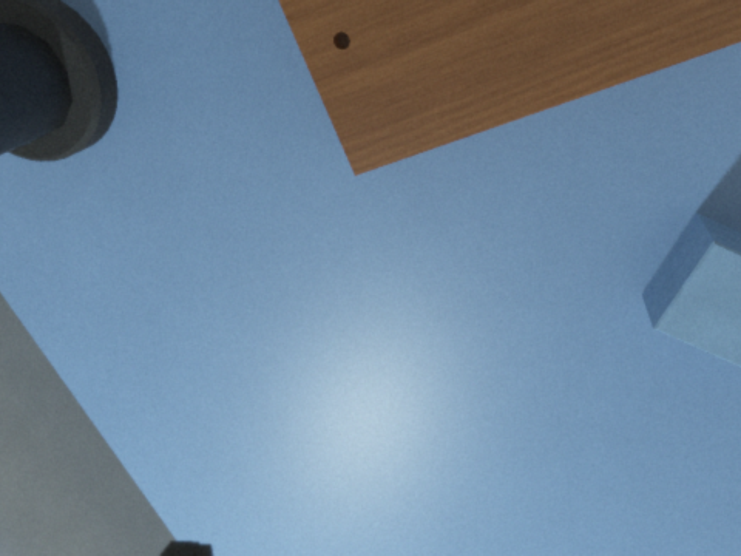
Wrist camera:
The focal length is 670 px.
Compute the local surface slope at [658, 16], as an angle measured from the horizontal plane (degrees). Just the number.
0

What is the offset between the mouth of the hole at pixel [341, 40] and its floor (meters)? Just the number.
0.008

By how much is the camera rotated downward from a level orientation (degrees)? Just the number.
61

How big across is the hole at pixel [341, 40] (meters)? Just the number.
0.008

